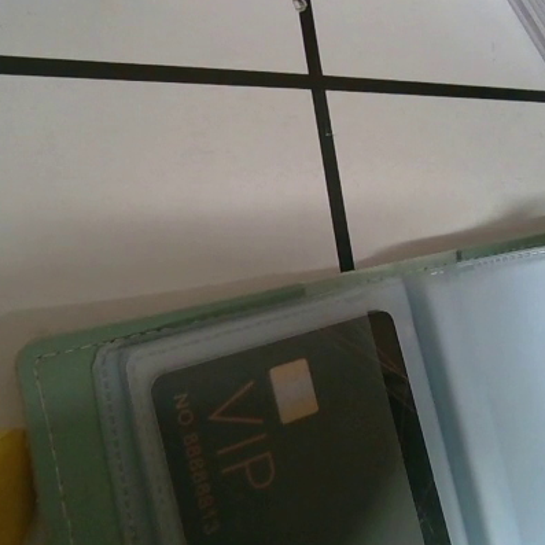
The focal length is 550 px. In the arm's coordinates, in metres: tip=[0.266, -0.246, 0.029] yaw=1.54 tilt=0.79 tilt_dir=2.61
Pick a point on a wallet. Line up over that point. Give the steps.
Wallet: pixel (372, 427)
Spot straight below the gripper: (280, 450)
Gap right in the picture ≈ 0.021 m
Gap up in the picture ≈ 0.004 m
Picture right, in the arm's axes = (cos(yaw), sin(yaw)) = (cos(1.54), sin(1.54)) = (0.031, 1.000)
Picture up, in the arm's axes = (-sin(yaw), cos(yaw)) = (-1.000, 0.031)
Move = gap right × picture right + gap up × picture up = 0.021 × (0.031, 1.000) + 0.004 × (-1.000, 0.031) = (-0.003, 0.021) m
Goal = tip + move = (0.266, -0.246) + (-0.003, 0.021) = (0.263, -0.225) m
Length of the move = √((-0.003)² + 0.021²) = 0.021 m
Lined up already (within 0.02 m)? 0.021 ≥ 0.02, so no
